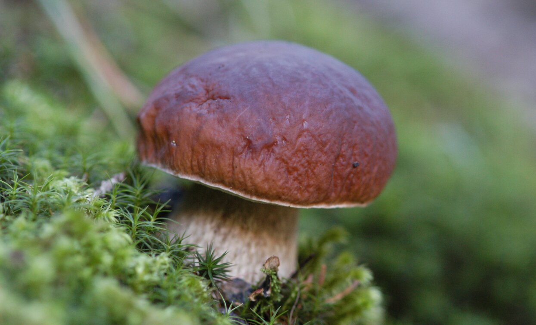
Could you tell me how far apart the pale stem base located at [238, 230] and the mushroom cap located at [270, 126] really are? They're about 3.6 cm apart.
Please determine how far apart the dried twig located at [342, 293] and the point at [319, 101] are. Approximately 5.9 cm.
The mushroom cap located at [270, 126] — depth? Approximately 11.9 cm.
